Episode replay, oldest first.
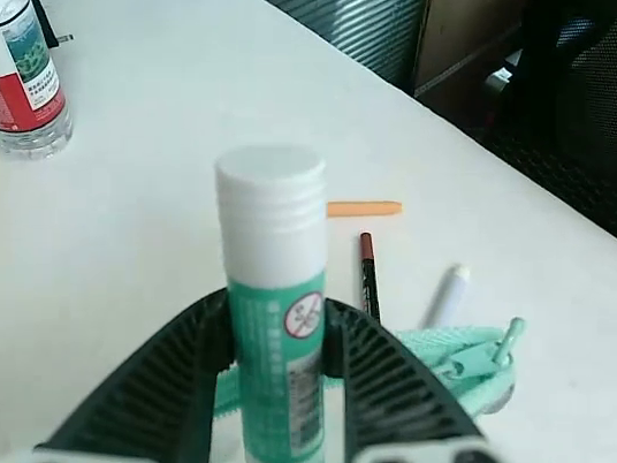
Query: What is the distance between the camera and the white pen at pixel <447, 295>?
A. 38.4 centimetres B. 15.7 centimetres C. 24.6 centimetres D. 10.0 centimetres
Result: A. 38.4 centimetres
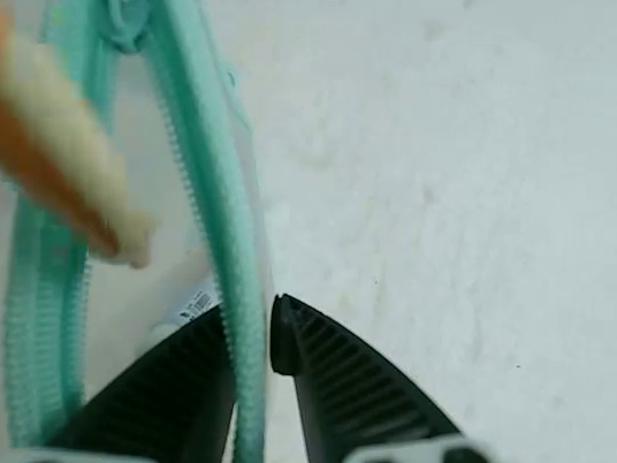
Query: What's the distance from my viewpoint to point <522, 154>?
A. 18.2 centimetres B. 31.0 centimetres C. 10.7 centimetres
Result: B. 31.0 centimetres
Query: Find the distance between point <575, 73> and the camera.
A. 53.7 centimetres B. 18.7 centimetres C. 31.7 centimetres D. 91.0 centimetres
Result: C. 31.7 centimetres
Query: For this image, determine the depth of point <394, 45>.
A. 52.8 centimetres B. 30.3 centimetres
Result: B. 30.3 centimetres
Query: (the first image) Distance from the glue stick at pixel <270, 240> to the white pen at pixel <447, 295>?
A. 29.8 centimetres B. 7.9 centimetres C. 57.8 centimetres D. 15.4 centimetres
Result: A. 29.8 centimetres
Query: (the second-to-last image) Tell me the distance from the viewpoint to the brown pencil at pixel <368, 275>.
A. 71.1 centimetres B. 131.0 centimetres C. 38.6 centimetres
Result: C. 38.6 centimetres
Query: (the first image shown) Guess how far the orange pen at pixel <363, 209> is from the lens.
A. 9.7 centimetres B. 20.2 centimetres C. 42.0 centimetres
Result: C. 42.0 centimetres
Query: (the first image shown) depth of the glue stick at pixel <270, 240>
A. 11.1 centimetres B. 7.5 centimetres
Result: A. 11.1 centimetres
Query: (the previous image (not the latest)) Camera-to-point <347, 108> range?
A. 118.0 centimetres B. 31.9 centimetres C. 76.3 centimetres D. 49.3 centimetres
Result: D. 49.3 centimetres
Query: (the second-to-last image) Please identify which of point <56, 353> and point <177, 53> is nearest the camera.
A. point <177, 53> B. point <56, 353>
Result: B. point <56, 353>
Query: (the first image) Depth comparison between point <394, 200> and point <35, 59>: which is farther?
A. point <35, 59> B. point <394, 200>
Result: B. point <394, 200>
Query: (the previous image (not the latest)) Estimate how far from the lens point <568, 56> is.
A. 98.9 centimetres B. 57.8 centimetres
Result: B. 57.8 centimetres
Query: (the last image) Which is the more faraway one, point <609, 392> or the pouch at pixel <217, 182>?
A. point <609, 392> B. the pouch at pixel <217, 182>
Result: A. point <609, 392>
